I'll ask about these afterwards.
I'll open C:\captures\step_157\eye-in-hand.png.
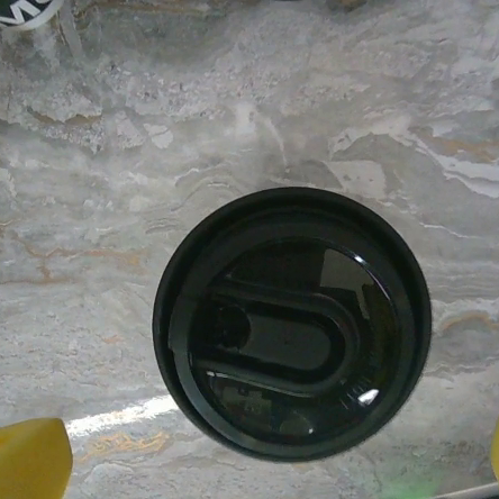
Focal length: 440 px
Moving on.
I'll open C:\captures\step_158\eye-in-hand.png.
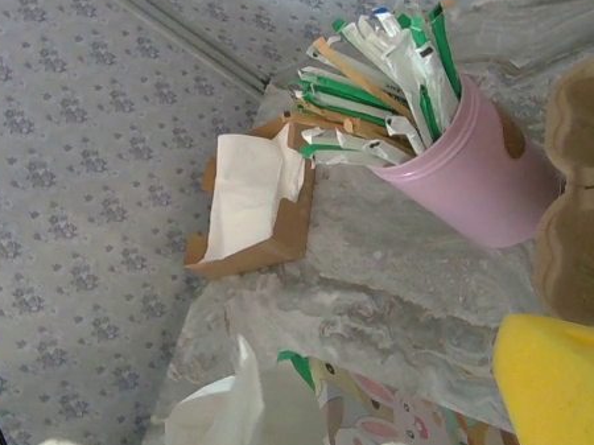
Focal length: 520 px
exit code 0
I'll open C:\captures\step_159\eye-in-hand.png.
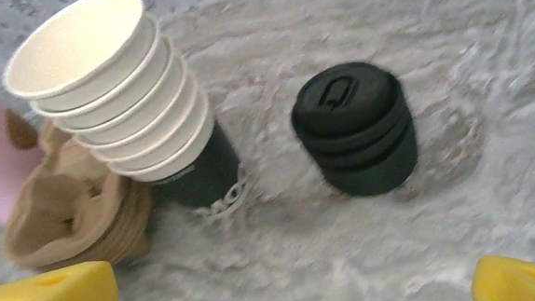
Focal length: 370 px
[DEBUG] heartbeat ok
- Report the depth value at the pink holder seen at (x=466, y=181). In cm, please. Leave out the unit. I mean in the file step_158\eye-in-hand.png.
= 39.9
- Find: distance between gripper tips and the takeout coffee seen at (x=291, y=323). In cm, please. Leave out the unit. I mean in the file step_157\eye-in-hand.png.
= 3.8
